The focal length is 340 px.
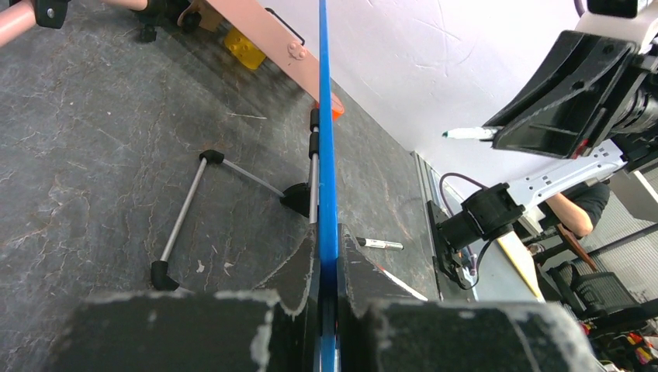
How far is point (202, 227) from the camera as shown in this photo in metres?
0.286

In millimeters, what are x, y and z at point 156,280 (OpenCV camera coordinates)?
(-123, 64, 230)

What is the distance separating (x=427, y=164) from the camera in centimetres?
92.7

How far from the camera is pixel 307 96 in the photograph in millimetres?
607

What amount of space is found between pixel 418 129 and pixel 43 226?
2.597 ft

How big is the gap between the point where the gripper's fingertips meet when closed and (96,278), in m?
0.163

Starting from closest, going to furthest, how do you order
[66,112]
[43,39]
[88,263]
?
[88,263] → [66,112] → [43,39]

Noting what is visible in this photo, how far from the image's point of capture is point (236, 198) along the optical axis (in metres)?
0.335

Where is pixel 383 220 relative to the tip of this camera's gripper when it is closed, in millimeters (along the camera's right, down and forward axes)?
(80, 34, 390)

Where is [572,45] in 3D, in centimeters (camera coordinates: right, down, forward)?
(20.4, -12.2, 28.6)

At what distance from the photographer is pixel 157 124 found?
0.315 m

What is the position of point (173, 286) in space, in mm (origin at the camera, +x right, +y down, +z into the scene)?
(-115, 71, 238)

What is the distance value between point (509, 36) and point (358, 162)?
457 mm

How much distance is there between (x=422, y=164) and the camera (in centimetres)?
88.8

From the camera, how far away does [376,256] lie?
0.460 metres

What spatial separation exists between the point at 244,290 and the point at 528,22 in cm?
77.7

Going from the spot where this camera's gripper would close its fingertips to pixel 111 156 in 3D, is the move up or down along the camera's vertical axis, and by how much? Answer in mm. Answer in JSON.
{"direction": "up", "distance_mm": 43}

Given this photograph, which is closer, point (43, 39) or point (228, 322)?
point (228, 322)

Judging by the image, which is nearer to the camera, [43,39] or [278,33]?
[43,39]

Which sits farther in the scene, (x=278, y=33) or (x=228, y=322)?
(x=278, y=33)

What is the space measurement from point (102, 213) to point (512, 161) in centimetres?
94.0

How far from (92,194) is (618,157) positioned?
0.708 meters

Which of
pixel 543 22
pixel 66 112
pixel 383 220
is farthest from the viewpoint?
pixel 543 22

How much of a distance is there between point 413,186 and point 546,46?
42.3 cm

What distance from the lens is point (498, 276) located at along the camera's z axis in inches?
31.40

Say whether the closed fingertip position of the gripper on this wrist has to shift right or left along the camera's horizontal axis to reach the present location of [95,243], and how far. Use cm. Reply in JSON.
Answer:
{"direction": "left", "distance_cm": 15.5}

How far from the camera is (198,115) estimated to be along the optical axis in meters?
0.365
